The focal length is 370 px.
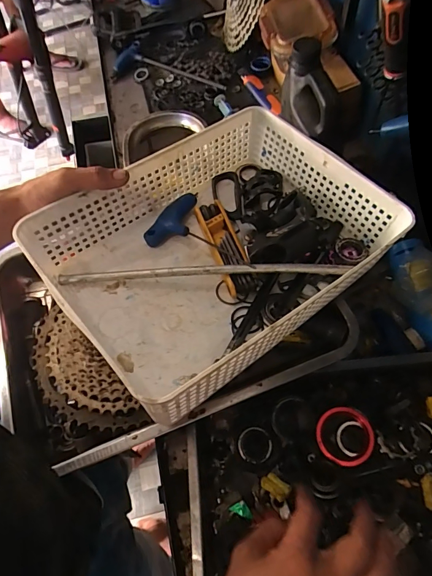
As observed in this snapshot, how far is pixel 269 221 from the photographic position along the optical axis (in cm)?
44.1

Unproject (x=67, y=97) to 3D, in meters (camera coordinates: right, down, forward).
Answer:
(-0.801, -1.022, 1.983)

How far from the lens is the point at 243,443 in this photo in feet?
1.41

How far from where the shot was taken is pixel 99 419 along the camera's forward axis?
385mm

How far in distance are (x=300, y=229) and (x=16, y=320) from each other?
38.2 centimetres

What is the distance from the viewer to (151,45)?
0.77m

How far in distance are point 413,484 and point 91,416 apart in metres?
0.36

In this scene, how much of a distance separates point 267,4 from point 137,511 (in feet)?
4.37

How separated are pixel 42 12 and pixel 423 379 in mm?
2742

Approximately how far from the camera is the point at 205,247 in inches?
17.88

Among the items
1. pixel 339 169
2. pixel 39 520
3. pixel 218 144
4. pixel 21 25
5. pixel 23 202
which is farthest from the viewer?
pixel 21 25

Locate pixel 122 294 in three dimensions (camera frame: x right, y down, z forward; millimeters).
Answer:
(-104, 7, 411)

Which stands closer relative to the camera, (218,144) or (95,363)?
(95,363)

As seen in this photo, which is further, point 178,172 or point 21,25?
point 21,25

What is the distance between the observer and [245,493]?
0.41m

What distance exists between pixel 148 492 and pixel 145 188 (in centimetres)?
108.1

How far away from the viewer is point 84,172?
0.37 metres

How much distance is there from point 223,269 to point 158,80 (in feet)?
1.74

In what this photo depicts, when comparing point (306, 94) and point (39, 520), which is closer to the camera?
point (39, 520)

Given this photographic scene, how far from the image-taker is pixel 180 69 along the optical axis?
2.406 ft

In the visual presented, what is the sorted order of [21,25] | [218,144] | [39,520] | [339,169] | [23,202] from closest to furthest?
[39,520], [23,202], [339,169], [218,144], [21,25]

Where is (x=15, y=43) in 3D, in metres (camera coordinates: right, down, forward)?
(-0.534, -0.649, 0.980)

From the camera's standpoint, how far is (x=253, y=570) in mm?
283
